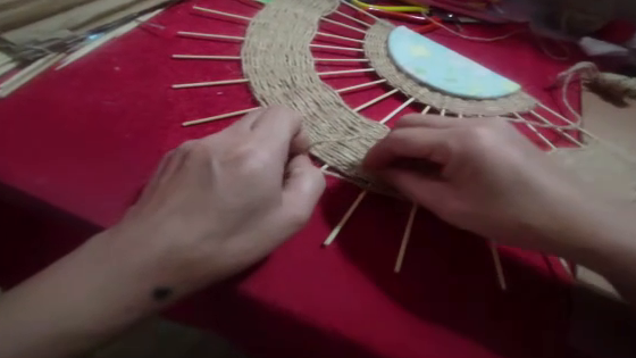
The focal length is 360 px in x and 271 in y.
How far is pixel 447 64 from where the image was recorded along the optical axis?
0.930ft

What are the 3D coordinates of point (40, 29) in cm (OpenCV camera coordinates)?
(-18.9, -13.4, 24.2)

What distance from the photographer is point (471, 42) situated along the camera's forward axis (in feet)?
1.124

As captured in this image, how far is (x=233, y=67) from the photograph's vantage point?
27.4 centimetres

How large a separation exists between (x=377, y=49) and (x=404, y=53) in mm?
26

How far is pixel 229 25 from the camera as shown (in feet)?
0.978

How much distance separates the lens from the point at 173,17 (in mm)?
293

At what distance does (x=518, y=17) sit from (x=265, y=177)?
461 millimetres

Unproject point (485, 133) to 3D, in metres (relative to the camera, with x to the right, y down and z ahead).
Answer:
(0.074, -0.026, 0.152)

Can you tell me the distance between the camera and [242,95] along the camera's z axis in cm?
26.3

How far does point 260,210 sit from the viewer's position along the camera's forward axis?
16.3 cm

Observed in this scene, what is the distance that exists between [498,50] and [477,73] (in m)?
0.106

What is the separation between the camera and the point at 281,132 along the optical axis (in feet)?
0.566

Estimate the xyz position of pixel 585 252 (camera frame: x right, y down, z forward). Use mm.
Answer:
(108, 39, 149)

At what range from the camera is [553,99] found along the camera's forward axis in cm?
31.1
